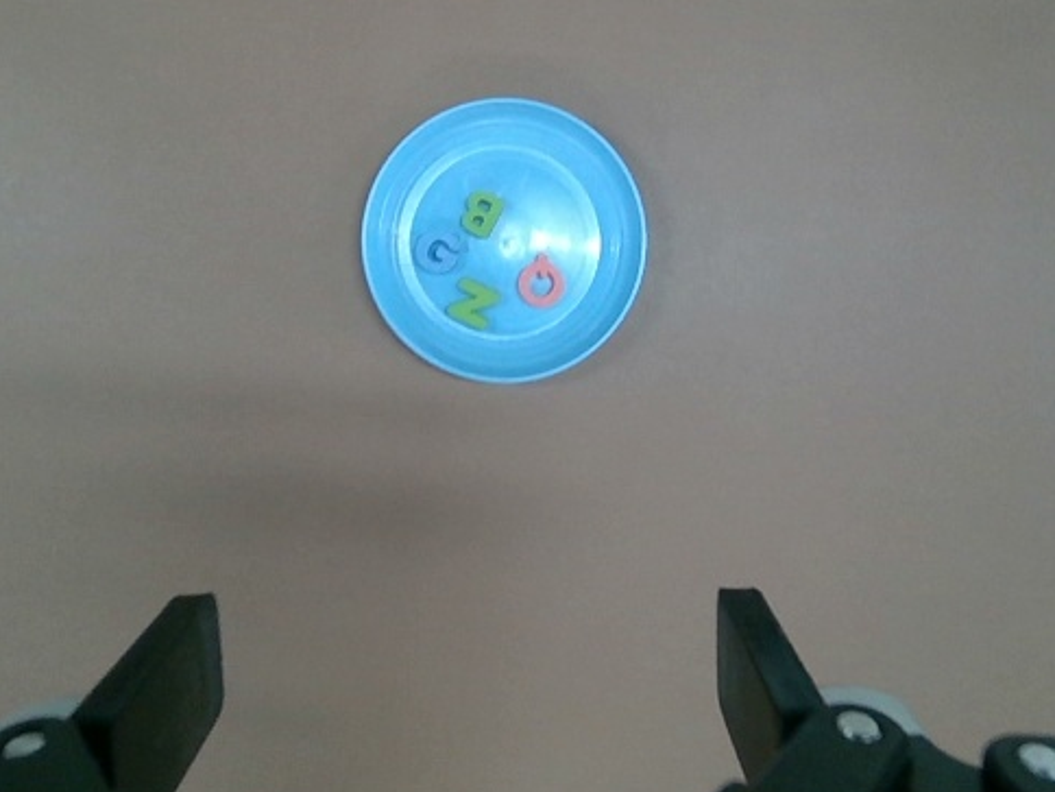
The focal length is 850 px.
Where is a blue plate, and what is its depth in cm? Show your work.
Position in the image: (502, 212)
Opposite edges: (403, 340), (604, 140)
Span in the image = √((604 - 403)² + (340 - 140)²) = 284 px
Real span ≈ 19.9 cm
Distance = focal length × real span / span in the image = 850 × 19.9 / 284 = 59.6 cm
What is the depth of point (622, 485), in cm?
60.9
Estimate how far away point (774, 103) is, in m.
0.61
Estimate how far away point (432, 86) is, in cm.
61.2
